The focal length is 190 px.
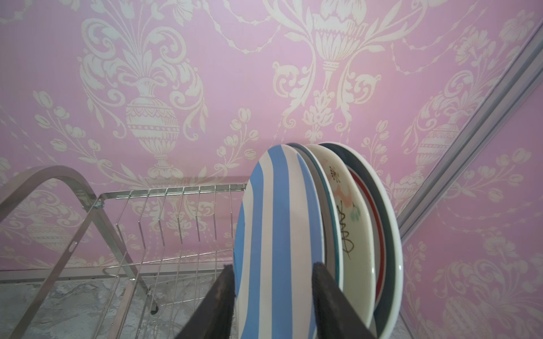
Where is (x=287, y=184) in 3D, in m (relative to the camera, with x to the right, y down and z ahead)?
(0.013, 0.016, 0.171)

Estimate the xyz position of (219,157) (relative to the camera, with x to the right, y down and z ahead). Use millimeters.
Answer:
(-103, -15, 369)

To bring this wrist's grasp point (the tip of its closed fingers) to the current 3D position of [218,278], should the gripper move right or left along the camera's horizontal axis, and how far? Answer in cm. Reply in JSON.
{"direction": "left", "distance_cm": 2.2}

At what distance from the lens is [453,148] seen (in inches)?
15.89

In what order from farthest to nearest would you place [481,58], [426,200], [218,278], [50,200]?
[426,200] > [50,200] > [481,58] > [218,278]

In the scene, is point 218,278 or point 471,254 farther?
point 471,254

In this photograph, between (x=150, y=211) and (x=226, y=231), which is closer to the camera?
(x=150, y=211)

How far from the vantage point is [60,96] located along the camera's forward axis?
0.929 feet

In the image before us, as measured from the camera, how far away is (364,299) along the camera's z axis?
12.0cm

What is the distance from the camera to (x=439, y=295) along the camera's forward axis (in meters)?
0.46

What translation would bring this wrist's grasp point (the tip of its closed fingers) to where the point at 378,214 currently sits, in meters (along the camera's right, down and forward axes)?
(0.079, -0.016, 0.047)

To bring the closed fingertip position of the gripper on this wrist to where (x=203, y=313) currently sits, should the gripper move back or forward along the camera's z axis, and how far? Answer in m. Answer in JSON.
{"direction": "back", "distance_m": 0.030}

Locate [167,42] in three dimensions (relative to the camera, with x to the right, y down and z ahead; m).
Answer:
(-0.145, -0.157, 0.260)

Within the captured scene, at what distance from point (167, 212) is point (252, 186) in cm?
30.0

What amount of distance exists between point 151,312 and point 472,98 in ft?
2.56

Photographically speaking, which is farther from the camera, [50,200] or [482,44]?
[50,200]

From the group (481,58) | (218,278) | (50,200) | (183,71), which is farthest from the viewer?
(50,200)

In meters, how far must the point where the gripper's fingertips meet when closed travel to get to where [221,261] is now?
0.52

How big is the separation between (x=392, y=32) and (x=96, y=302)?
77.5cm

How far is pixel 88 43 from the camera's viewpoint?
252 millimetres

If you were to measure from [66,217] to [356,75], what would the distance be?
63.9cm

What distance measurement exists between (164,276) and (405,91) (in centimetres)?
67.4

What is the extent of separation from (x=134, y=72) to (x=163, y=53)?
0.05 meters

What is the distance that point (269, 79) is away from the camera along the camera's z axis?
0.30 meters

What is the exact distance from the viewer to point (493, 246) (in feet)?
1.20

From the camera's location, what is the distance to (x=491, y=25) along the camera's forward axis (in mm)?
286

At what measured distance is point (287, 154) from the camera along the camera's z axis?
0.18 m
